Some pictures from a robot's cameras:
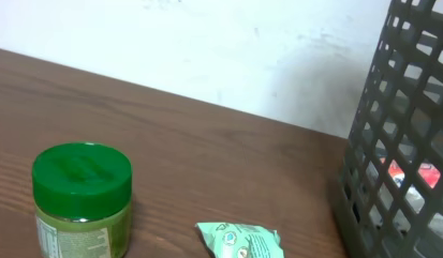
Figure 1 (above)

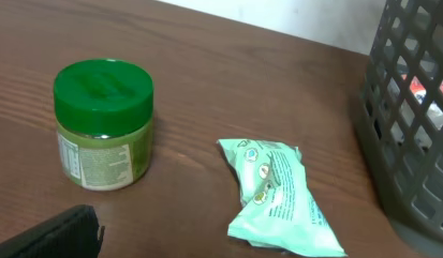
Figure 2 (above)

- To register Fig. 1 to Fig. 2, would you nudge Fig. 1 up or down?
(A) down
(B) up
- (B)
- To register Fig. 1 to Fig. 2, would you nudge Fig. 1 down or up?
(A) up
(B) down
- (A)
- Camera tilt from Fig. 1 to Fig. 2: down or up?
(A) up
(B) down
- (B)
